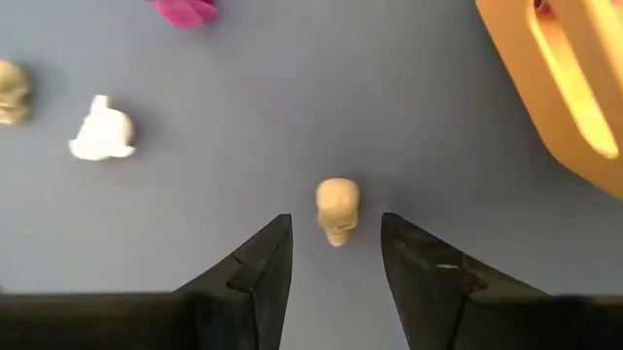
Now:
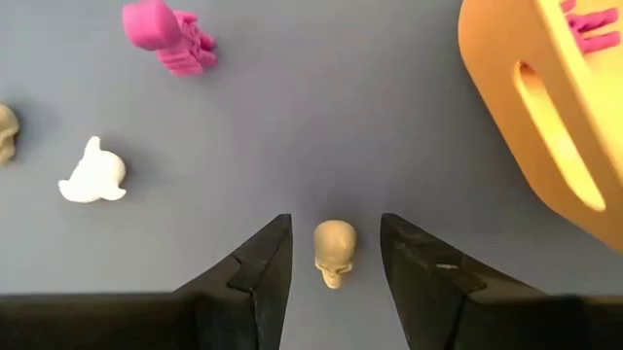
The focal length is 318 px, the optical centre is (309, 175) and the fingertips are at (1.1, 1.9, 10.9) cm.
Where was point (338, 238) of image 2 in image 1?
[341, 196]
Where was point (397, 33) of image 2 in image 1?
out of view
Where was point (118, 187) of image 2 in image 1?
[125, 144]
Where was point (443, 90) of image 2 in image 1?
[456, 44]
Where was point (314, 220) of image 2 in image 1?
[318, 178]
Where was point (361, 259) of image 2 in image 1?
[365, 216]
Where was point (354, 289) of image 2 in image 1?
[358, 248]
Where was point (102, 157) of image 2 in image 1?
[109, 116]
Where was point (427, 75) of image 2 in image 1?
[440, 27]
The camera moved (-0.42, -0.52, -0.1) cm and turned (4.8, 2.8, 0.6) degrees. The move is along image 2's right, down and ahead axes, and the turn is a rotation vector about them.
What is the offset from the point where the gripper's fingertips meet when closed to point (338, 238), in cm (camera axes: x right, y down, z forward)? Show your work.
Match in image 1: (341, 196)
Lens distortion: small
Without the rotation = (341, 196) rotated by (-4.8, -2.8, -0.6) degrees = (326, 223)
Disparity in y = 223 - 238 = -15 px
Pixels from centre = 223 - 175 = 48 px
Depth = (focal length × move down - pixels from centre × move ahead) / disparity = (318 × (-0.52) - 48 × (-0.1)) / (-15) = (-165.36 - (-4.8)) / (-15) = -160.56 / (-15) = 10.7 cm
Right of the camera = (x - centre x) × depth / focal length = (338 - 309) × 10.7 / 318 = 1.0 cm
Down from the camera = (y - centre y) × depth / focal length = (238 - 175) × 10.7 / 318 = 2.1 cm
From the fingertips = (right, down, depth) - fingertips = (1.0, 2.1, 10.7) - (1.1, 1.9, 10.9) = (-0.1, 0.2, -0.2) cm
Is that point where the fingertips would close? yes
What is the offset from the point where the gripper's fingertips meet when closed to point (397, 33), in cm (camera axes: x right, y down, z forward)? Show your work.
Match in image 1: out of view, so can't triangulate
Estimated depth ≈ 10.2 cm
Right of the camera = (x - centre x) × depth / focal length = (397 - 309) × 10.2 / 318 = 2.8 cm
Down from the camera = (y - centre y) × depth / focal length = (33 - 175) × 10.2 / 318 = -4.6 cm
From the fingertips = (right, down, depth) - fingertips = (2.8, -4.6, 10.2) - (1.1, 1.9, 10.9) = (1.7, -6.5, -0.7) cm
Is that point where the fingertips would close? no
